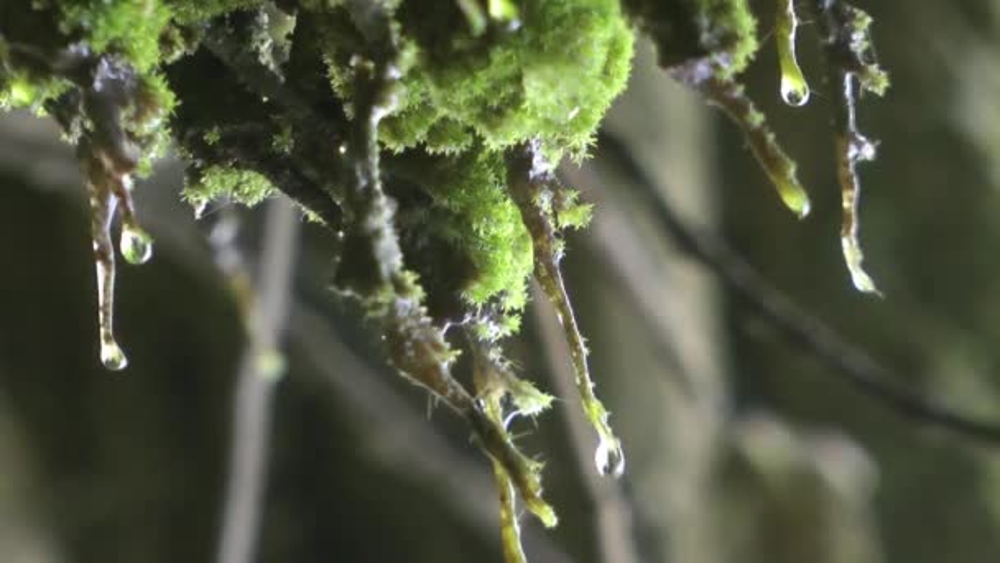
1. Measure longest side of the moss clump at column 482, row 226. A rough figure will do.
Maybe 0.02 metres.
